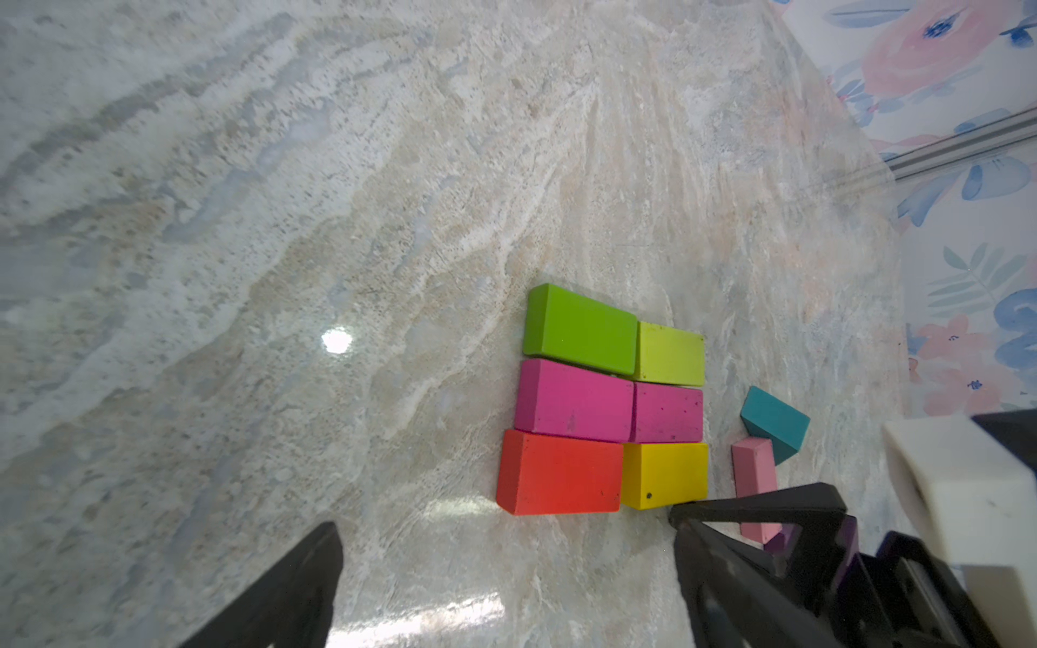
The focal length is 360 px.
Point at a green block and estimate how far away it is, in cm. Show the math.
Location: (581, 331)
Opposite edges: (575, 363), (588, 298)
Size in the image = sqrt((588 - 575)**2 + (363 - 298)**2) = 66 px
Real size ~ 2.9 cm
Depth = focal length * real size / size in the image = 360 * 2.9 / 66 = 15.8 cm
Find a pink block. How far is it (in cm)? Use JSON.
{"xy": [578, 403], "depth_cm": 16.3}
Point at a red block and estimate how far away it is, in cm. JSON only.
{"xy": [559, 473], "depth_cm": 15.4}
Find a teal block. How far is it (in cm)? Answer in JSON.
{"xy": [772, 419], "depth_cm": 26.3}
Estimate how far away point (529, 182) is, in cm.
17.5
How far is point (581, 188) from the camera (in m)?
0.194
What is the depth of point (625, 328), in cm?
18.3
